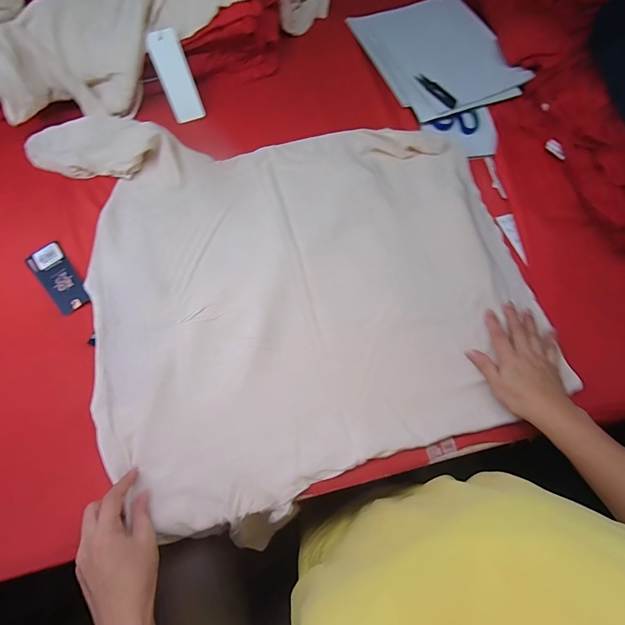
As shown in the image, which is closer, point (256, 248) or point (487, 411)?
point (487, 411)

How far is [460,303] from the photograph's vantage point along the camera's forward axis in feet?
1.543

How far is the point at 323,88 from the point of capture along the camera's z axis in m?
0.616

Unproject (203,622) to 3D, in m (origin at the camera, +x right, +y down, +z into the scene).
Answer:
(-0.166, 0.473, 0.494)

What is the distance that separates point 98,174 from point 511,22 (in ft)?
2.585

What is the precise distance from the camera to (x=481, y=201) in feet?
1.721

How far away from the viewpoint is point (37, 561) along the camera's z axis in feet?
1.278

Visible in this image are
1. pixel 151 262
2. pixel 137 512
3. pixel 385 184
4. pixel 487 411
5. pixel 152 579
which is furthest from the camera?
pixel 385 184

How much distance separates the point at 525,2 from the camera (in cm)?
56.7

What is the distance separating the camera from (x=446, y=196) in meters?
0.514

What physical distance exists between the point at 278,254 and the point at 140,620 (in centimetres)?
42.6

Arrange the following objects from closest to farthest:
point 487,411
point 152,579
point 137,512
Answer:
point 152,579 → point 137,512 → point 487,411

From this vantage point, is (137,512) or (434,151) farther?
(434,151)

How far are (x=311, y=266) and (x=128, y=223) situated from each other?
281mm

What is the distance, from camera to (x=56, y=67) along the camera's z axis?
0.499 meters

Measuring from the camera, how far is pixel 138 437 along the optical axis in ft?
1.330

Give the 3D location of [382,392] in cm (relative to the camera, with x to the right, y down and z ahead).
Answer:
(9.4, 10.9, 43.8)

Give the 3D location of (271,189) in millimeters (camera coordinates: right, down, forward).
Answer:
(-67, -199, 523)

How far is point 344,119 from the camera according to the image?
59.8cm

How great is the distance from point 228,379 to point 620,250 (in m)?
0.610

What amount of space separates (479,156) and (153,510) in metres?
0.702

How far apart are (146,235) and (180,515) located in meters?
0.379

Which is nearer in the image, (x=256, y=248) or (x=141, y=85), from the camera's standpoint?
(x=256, y=248)
